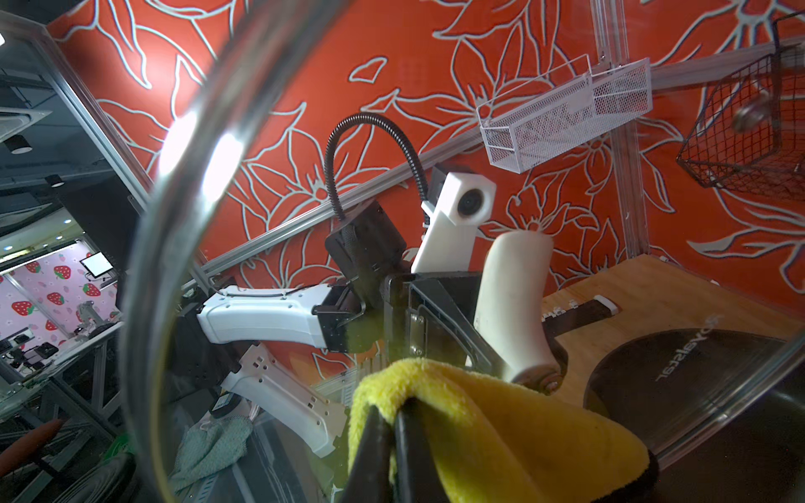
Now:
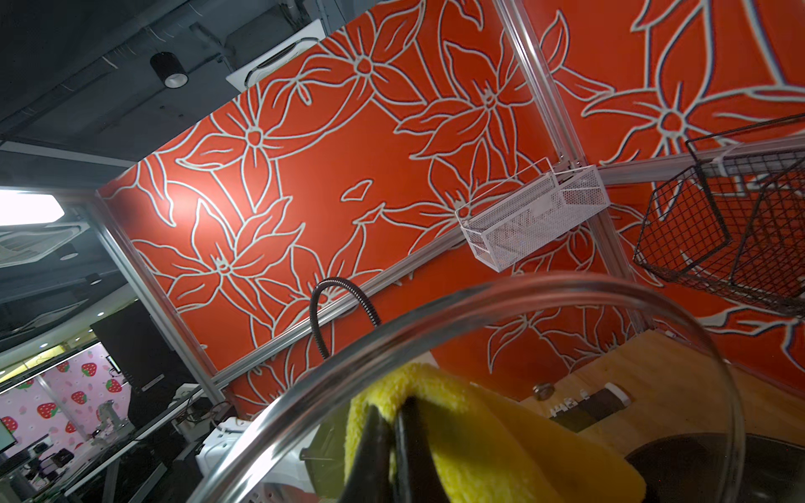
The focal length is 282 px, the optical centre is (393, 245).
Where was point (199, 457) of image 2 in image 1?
[201, 318]
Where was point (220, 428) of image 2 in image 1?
[220, 293]
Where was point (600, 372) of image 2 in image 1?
[590, 287]
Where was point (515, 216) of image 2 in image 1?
[549, 110]
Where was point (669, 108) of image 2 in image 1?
out of view
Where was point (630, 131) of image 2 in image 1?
[698, 20]
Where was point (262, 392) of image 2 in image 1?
[255, 285]
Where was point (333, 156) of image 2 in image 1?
[344, 20]
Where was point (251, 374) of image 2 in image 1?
[244, 267]
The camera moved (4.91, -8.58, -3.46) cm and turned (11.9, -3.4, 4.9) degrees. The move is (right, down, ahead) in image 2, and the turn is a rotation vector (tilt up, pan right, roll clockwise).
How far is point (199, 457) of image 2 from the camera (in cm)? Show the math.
In image 1: (201, 318)
Lens distortion: small, but non-square pixels can throw off triangulation
Depth by eye ≈ 37.9 cm
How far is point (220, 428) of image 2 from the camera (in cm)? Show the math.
In image 1: (220, 293)
Lens distortion: small, but non-square pixels can throw off triangulation
Depth by eye ≈ 39.8 cm
